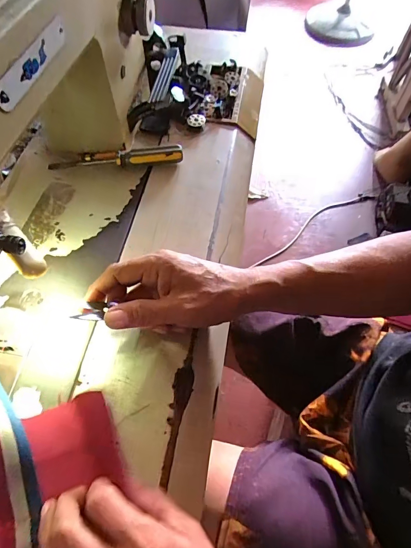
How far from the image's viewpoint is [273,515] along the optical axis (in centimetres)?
36.1

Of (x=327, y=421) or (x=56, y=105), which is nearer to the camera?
(x=56, y=105)

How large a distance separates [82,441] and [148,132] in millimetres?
395

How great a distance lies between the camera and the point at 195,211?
0.422 m

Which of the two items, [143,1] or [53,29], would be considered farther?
[143,1]

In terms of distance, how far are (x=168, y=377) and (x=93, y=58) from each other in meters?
0.329

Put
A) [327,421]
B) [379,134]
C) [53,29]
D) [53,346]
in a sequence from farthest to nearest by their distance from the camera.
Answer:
[379,134] > [327,421] > [53,346] > [53,29]

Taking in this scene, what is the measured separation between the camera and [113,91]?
1.328 feet

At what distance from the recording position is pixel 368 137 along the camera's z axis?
5.984 feet

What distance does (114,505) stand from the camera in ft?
0.736

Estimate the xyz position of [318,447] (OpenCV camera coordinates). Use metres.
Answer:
(0.132, 0.203, 0.432)

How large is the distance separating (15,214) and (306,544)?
0.464 metres

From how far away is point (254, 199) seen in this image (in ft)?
4.758

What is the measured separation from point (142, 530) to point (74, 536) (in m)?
0.040

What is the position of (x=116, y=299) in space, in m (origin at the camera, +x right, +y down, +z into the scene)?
(-0.078, 0.022, 0.310)

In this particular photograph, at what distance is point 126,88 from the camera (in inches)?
17.03

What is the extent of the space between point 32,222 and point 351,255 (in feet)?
1.146

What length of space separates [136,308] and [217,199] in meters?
0.200

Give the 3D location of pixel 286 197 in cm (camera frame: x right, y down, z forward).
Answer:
(33.2, -31.7, 149.2)

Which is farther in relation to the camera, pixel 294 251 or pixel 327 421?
pixel 294 251

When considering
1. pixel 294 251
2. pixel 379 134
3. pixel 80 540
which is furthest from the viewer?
pixel 379 134

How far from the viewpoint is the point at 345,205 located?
1484 millimetres

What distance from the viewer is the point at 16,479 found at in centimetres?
26.1
